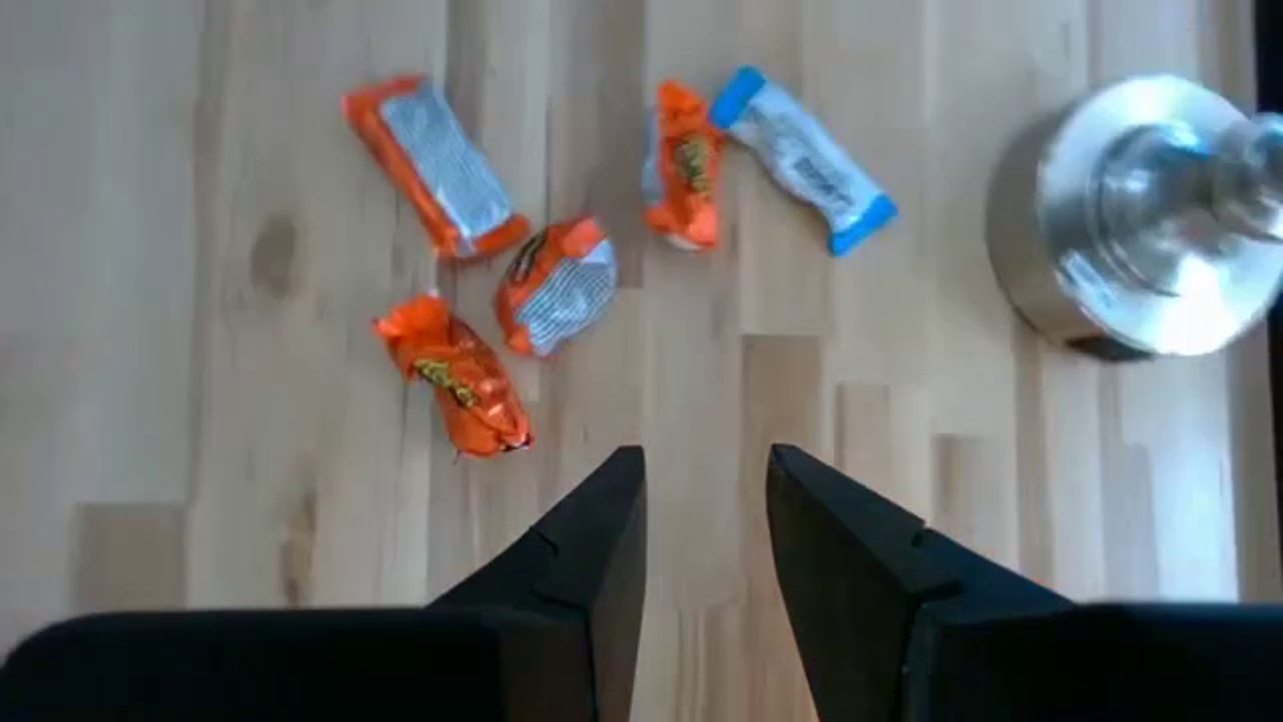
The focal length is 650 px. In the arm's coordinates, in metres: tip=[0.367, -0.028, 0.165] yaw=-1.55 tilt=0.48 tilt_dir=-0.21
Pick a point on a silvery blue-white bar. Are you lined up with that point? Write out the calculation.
Silvery blue-white bar: at (802, 167)
Where the gripper would land: (632, 446)
Gap right in the image ≈ 0.073 m
Gap up in the image ≈ 0.123 m
Image right, in the arm's axes = (cos(yaw), sin(yaw)) = (cos(-1.55), sin(-1.55)) = (0.021, -1.000)
Image up, in the arm's axes = (-sin(yaw), cos(yaw)) = (1.000, 0.021)
Move = gap right * image right + gap up * image up = 0.073 * (0.021, -1.000) + 0.123 * (1.000, 0.021) = (0.125, -0.070) m
Target = tip + move = (0.367, -0.028) + (0.125, -0.070) = (0.492, -0.098) m
Length of the move = sqrt(0.125^2 + (-0.070)^2) = 0.143 m
Lined up (within 0.02 m)? 0.143 >= 0.02, so no
